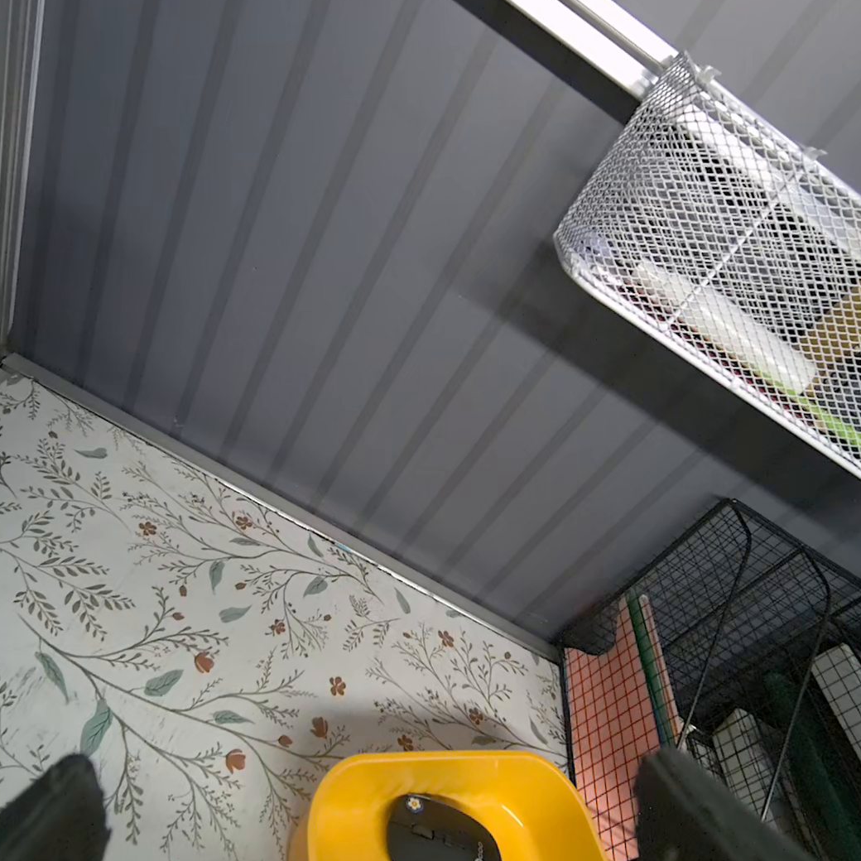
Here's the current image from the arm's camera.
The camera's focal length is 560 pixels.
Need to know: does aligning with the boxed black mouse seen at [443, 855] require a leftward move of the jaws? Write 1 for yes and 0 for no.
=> 0
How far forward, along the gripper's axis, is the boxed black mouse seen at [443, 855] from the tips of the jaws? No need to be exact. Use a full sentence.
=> The approach depth from the fingertips to the boxed black mouse seen at [443, 855] is about 18 cm.
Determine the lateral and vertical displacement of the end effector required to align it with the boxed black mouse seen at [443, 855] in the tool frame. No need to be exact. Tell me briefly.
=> Shift 6 cm right and 33 cm down.
